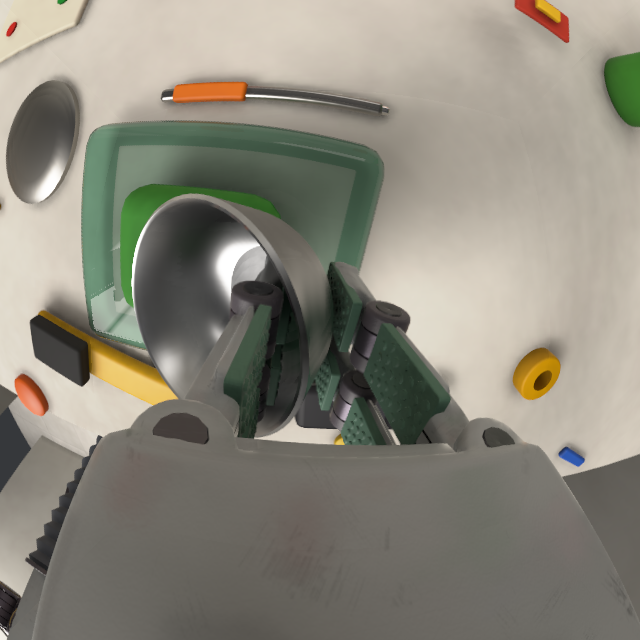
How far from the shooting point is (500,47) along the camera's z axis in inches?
5.00

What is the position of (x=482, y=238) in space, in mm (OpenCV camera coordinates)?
(128, -64, 200)

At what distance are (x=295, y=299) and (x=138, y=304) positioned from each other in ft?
0.308

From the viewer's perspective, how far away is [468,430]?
4.9 centimetres

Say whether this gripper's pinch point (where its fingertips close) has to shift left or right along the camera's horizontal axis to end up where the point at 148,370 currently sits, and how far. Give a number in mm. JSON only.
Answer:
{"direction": "left", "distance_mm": 155}

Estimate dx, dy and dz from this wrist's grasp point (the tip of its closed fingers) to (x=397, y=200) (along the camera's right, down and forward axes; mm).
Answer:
(61, -86, 61)

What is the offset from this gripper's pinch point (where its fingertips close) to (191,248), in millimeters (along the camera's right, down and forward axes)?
(-57, -37, 4)

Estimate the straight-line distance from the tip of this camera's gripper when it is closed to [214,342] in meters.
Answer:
0.059

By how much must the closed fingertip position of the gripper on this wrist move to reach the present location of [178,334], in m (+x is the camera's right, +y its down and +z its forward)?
(-0.069, 0.006, 0.014)

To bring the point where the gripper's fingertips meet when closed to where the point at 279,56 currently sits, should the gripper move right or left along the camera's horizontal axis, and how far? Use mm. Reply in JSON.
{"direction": "left", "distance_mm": 21}

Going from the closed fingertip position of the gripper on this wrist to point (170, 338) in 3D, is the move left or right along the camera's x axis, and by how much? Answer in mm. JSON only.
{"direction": "left", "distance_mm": 72}

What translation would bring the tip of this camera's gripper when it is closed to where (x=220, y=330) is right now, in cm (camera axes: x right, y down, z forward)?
(-4.9, 0.5, 2.9)

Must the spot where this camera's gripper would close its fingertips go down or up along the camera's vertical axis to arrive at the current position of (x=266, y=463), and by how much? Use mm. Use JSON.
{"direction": "down", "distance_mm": 17}

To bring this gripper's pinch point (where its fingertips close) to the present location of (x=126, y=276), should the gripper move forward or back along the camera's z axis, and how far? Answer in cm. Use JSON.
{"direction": "forward", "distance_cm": 3.0}

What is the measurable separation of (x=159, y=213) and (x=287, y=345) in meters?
0.088

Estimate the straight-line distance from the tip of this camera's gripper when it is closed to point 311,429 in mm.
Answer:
190

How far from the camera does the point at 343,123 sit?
0.167 meters

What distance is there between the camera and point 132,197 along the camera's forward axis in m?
0.142

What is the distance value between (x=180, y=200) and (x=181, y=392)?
91mm

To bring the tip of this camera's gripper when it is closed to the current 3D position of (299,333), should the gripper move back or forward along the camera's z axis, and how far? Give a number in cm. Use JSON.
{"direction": "back", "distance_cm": 4.7}
